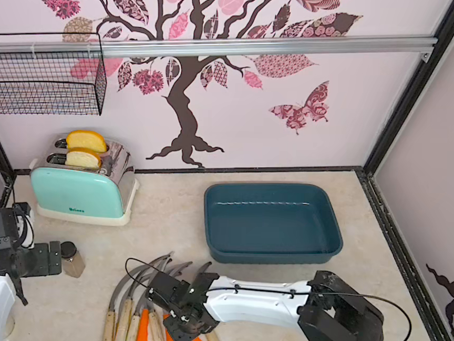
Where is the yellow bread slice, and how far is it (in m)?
(87, 140), 1.027 m
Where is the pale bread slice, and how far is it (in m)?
(76, 158), 1.004 m
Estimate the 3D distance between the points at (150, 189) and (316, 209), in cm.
50.0
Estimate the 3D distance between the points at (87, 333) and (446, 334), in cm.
88.0
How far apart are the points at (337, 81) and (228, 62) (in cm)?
32.0
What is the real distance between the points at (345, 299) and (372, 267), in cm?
58.0
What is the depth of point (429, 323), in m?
0.937
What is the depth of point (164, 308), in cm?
73.2
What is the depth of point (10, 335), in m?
0.904
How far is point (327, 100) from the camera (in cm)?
109.7
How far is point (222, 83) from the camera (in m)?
1.060
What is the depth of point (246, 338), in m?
0.890
